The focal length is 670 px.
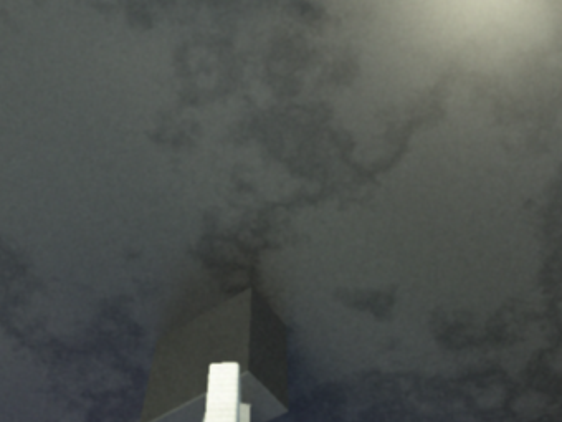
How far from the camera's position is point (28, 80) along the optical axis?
0.274 metres

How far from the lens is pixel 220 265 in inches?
12.82

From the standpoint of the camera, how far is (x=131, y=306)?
0.339 meters

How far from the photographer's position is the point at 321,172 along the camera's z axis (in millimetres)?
299

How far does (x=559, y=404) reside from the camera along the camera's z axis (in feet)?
1.248
